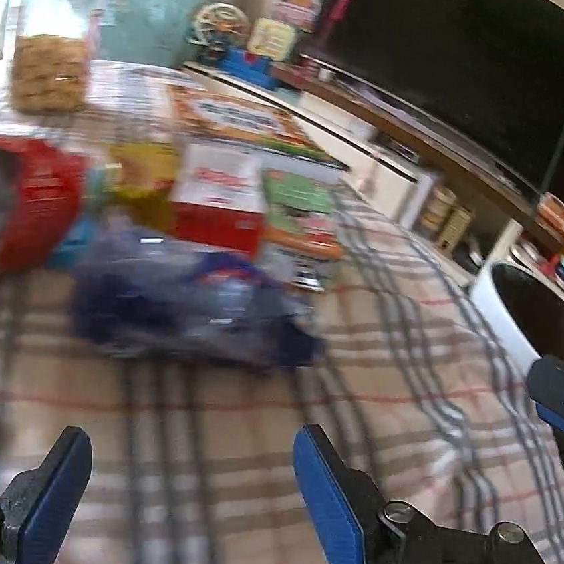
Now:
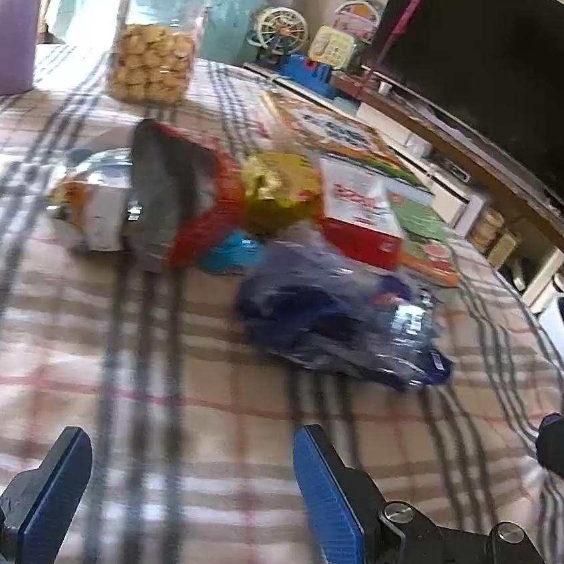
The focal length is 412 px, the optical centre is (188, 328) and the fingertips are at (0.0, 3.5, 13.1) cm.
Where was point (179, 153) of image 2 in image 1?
[9, 161]
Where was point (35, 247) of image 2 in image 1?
out of view
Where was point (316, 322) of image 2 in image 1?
[122, 309]
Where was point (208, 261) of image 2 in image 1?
[53, 260]
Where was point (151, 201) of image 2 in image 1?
out of view
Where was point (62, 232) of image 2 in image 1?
out of view
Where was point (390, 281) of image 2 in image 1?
[218, 258]
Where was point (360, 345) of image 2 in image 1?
[179, 329]
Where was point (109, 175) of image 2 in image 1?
out of view
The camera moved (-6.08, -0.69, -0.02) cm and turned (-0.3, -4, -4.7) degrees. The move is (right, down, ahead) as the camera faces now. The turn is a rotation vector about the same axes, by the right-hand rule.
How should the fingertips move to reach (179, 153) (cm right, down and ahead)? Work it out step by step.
Same point in image 1: (9, 161)
Lens distortion: too large to triangulate
Depth by eye ≈ 14.9 cm
Right of the camera ≈ -0.3 cm
Down from the camera ≈ -6.8 cm
From the fingertips = (right, down, depth) - fingertips = (-0.3, -6.8, 14.9) - (0.0, 3.5, 13.1) = (-0.3, -10.3, 1.8) cm
Would closing now pinch that exact spot? no
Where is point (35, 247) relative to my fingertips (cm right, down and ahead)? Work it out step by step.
Same point in image 1: out of view, so can't triangulate
Depth by eye ≈ 18.6 cm
Right of the camera ≈ -7.3 cm
Down from the camera ≈ -3.9 cm
From the fingertips = (right, down, depth) - fingertips = (-7.3, -3.9, 18.6) - (0.0, 3.5, 13.1) = (-7.3, -7.4, 5.5) cm
Would closing now pinch that exact spot? no
